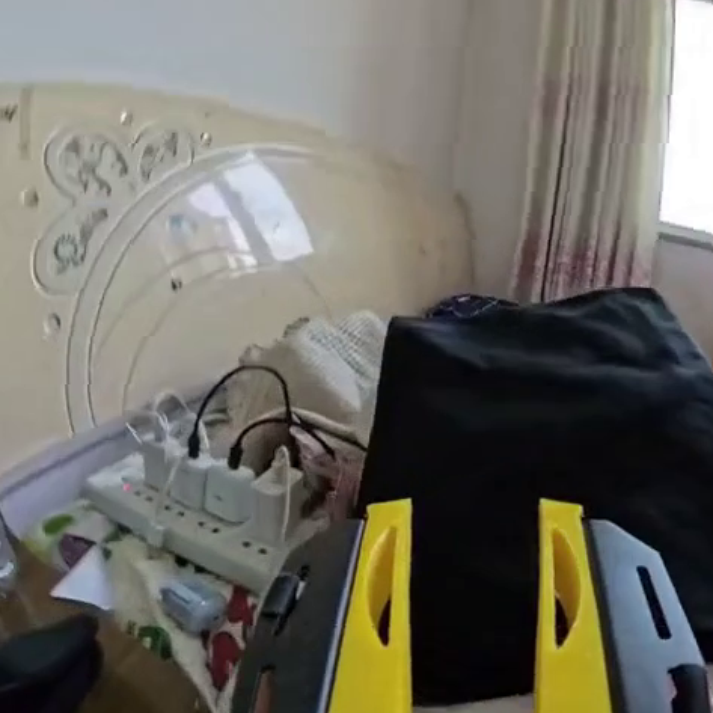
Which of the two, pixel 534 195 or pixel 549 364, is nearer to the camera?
pixel 549 364

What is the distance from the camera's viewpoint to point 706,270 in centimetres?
151.6

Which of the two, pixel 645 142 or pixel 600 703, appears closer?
pixel 600 703

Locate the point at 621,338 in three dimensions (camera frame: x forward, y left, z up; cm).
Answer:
(36.6, -25.4, 3.2)

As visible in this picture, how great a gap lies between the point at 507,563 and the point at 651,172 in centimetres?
202.8

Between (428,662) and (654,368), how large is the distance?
315mm

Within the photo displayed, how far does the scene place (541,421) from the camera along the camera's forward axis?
1.013 feet

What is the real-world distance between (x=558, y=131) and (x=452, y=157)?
1.719 feet

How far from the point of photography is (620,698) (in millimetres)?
44

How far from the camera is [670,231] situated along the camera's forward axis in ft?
5.214

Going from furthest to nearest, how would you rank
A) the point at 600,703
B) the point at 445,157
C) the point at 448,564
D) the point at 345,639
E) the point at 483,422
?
the point at 445,157 → the point at 483,422 → the point at 448,564 → the point at 345,639 → the point at 600,703

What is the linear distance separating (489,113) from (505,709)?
230.4cm

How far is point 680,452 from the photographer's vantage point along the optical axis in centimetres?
23.6

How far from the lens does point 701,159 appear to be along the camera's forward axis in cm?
154.3

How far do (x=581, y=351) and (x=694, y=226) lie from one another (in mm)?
1935

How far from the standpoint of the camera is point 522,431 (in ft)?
1.013

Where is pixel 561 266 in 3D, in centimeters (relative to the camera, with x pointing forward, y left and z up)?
(183.4, -90.9, 46.6)

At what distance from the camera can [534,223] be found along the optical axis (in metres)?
1.884

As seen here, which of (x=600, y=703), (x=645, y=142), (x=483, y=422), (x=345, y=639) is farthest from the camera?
(x=645, y=142)

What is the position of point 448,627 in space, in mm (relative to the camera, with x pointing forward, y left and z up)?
(239, -56, -180)

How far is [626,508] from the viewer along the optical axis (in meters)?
0.223

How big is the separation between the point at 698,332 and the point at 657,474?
6.262ft

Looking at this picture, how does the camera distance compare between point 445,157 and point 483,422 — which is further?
point 445,157
